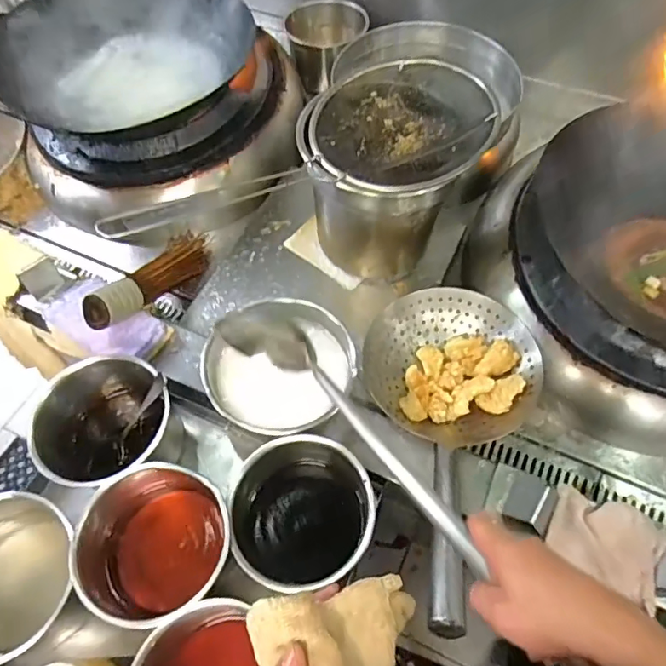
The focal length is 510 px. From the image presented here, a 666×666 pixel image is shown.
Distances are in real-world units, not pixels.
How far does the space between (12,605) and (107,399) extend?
247 millimetres

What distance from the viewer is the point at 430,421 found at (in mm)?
674

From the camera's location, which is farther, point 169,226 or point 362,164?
point 169,226

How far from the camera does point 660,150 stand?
0.721 m

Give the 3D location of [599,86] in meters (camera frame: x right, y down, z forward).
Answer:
(0.545, -0.504, 1.036)

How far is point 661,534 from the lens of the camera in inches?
21.85

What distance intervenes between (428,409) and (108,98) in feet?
2.487

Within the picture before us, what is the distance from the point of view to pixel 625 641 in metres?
0.327

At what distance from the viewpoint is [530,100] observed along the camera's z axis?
1.124 m

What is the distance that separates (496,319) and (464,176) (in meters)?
0.312

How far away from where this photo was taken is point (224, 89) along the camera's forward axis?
0.852m

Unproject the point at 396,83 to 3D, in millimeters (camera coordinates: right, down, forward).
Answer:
(89, -350, 711)

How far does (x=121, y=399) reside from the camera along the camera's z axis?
0.671m

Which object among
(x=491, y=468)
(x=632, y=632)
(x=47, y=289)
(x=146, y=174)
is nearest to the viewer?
(x=632, y=632)

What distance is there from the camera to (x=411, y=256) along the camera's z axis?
79.9cm

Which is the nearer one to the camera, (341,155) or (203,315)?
(341,155)

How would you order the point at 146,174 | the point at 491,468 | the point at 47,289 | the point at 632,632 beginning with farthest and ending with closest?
the point at 146,174 → the point at 47,289 → the point at 491,468 → the point at 632,632

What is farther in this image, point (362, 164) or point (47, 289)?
point (47, 289)

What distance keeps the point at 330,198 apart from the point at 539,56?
71.6 centimetres

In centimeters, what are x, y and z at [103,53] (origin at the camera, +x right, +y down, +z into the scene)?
(-42.1, -51.3, 93.0)

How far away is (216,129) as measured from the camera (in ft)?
2.806

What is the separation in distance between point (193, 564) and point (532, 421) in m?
0.508

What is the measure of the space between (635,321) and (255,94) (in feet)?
2.276
